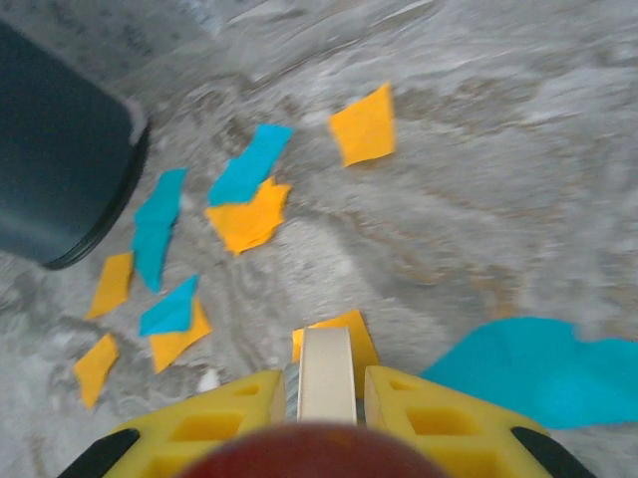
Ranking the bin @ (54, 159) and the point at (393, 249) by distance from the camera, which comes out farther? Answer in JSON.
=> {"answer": "bin @ (54, 159)"}
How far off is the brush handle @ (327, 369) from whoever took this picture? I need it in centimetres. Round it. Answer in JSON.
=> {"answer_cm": 15}
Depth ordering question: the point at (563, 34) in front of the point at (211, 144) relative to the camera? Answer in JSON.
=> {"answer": true}
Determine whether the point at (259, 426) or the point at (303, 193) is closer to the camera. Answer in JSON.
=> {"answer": "point at (259, 426)"}
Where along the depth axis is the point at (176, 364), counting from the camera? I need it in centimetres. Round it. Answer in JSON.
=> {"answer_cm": 30}
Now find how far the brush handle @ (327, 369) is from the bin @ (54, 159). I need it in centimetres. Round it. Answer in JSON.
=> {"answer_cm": 37}
